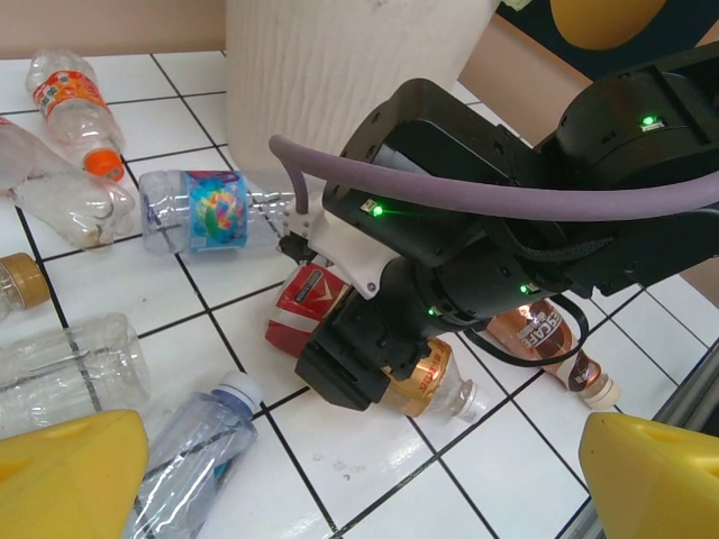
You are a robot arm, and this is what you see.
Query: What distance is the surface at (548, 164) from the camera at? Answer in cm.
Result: 21.9
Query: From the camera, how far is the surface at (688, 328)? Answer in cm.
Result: 55.1
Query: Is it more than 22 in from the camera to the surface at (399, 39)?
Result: No.
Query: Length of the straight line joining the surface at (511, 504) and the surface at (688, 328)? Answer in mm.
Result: 374
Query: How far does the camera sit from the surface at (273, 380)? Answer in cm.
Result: 35.5
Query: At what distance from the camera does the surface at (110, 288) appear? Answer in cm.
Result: 36.4
